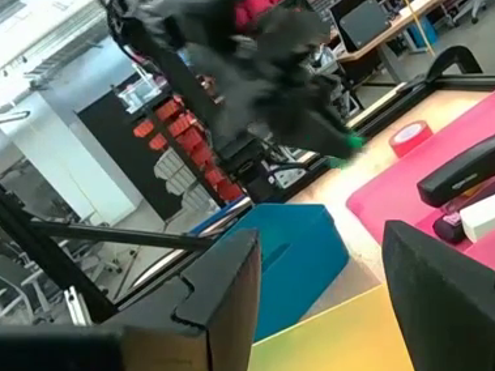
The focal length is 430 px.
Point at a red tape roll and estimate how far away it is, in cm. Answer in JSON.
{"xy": [413, 131], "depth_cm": 60.6}
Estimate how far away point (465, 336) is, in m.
0.068
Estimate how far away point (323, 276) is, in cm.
44.9
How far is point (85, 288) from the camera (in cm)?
73.6
